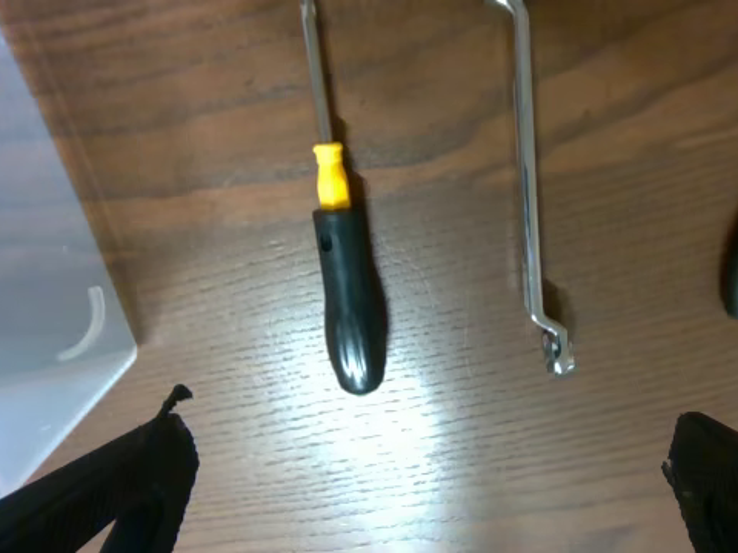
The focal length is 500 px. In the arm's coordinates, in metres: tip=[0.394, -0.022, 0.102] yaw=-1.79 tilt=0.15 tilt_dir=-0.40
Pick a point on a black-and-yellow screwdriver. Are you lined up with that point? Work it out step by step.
Black-and-yellow screwdriver: at (351, 283)
Where the gripper would land: (421, 283)
Error right in the picture ≈ -0.026 m
Error up in the picture ≈ 0.005 m
Picture right, in the arm's axes = (cos(yaw), sin(yaw)) = (cos(-1.79), sin(-1.79)) = (-0.217, -0.976)
Picture up, in the arm's axes = (-sin(yaw), cos(yaw)) = (0.976, -0.217)
Move = error right * picture right + error up * picture up = -0.026 * (-0.217, -0.976) + 0.005 * (0.976, -0.217) = (0.011, 0.024) m
Goal = tip + move = (0.394, -0.022) + (0.011, 0.024) = (0.405, 0.002) m
Distance to move = sqrt(0.011^2 + 0.024^2) = 0.026 m
Lined up (within 0.02 m)? 0.026 >= 0.02, so no
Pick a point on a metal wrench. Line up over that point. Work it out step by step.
Metal wrench: at (560, 360)
Where the gripper would land: (421, 283)
Error right in the picture ≈ 0.055 m
Error up in the picture ≈ -0.028 m
Picture right, in the arm's axes = (cos(yaw), sin(yaw)) = (cos(-1.79), sin(-1.79)) = (-0.217, -0.976)
Picture up, in the arm's axes = (-sin(yaw), cos(yaw)) = (0.976, -0.217)
Move = error right * picture right + error up * picture up = 0.055 * (-0.217, -0.976) + (-0.028) * (0.976, -0.217) = (-0.039, -0.048) m
Goal = tip + move = (0.394, -0.022) + (-0.039, -0.048) = (0.355, -0.070) m
Distance to move = sqrt((-0.039)^2 + (-0.048)^2) = 0.062 m
Lined up before moving (within 0.02 m)? 0.062 >= 0.02, so no
